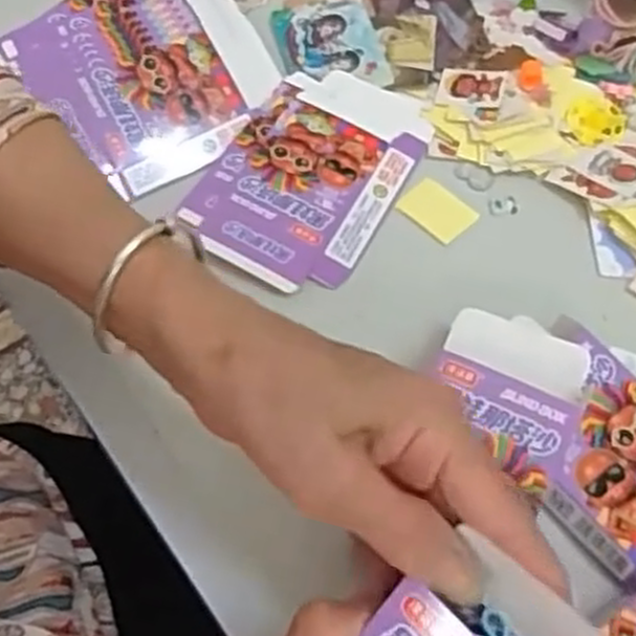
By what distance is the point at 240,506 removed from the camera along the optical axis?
387mm

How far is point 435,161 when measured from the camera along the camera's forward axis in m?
0.483

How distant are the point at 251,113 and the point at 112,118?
0.273 feet

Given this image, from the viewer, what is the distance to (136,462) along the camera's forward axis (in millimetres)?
397

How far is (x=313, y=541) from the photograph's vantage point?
1.241 ft

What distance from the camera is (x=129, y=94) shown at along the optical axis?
474 millimetres

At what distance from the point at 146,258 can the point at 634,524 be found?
228 millimetres

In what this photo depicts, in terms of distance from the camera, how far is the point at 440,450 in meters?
0.264

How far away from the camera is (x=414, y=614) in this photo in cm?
27.4

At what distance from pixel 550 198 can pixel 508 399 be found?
6.14 inches

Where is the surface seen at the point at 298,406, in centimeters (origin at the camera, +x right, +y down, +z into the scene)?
(-0.6, 2.5, 25.2)

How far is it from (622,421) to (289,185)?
209mm

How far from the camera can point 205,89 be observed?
48.7cm

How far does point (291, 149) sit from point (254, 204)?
0.146 ft

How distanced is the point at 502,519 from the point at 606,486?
4.75 inches

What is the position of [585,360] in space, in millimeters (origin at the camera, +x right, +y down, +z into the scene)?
(118, 17, 378)

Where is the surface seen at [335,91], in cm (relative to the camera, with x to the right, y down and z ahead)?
(1.1, -14.3, 50.6)

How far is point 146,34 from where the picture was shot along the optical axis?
1.603 ft
